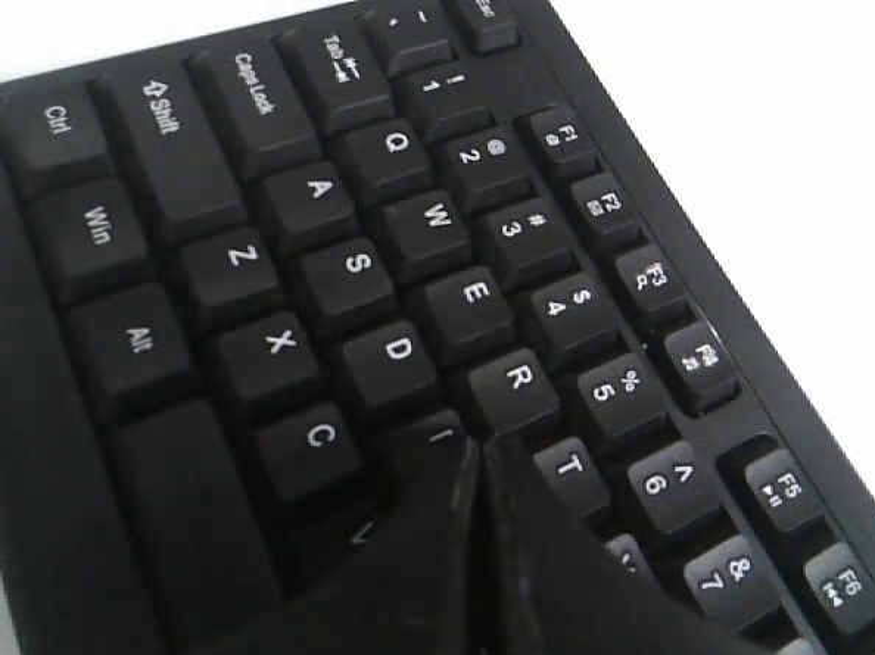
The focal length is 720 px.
| jaw tip to the keyboard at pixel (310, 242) distance | 2.5 inches |
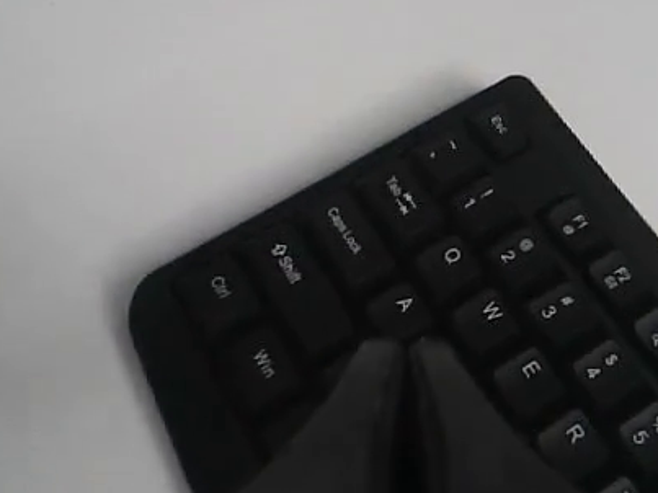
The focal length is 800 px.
| jaw tip to the keyboard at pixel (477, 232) distance | 4.5 inches |
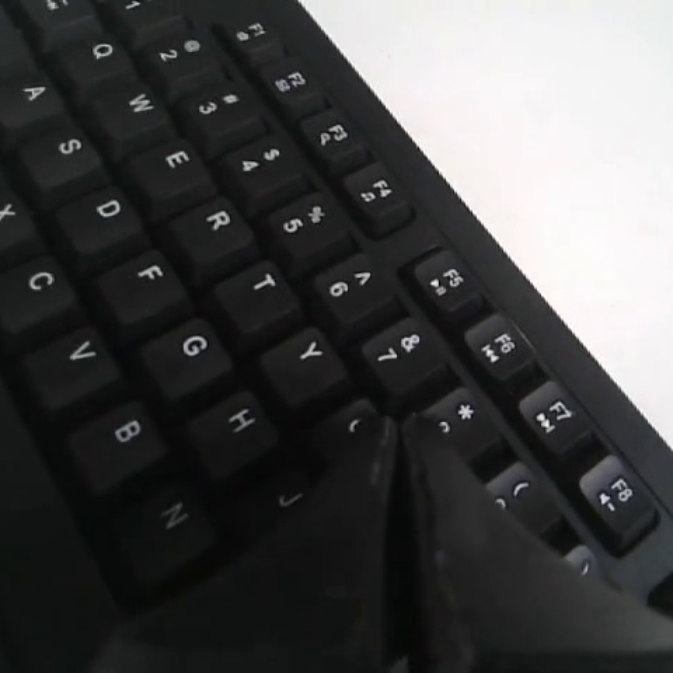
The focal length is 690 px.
| jaw tip to the keyboard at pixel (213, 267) distance | 2.6 inches |
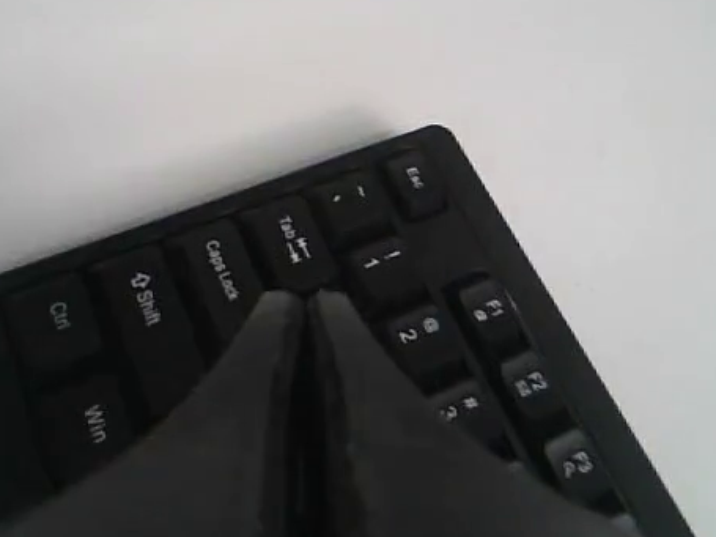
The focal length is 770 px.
| jaw tip to the keyboard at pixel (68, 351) distance | 2.8 inches |
